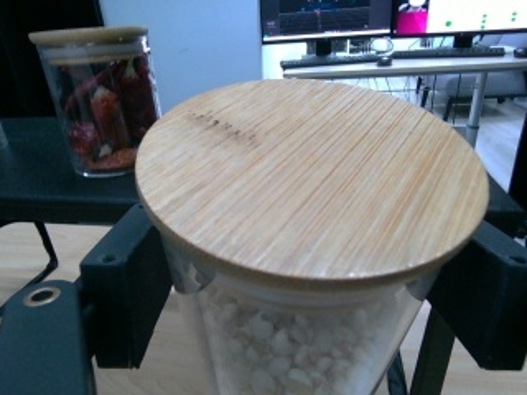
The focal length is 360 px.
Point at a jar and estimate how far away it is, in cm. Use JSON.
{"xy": [94, 58], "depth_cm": 16.6}
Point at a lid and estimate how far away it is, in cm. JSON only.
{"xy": [313, 185], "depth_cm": 6.3}
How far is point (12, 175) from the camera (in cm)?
19.4
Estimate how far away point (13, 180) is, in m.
0.19
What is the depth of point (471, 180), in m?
0.07
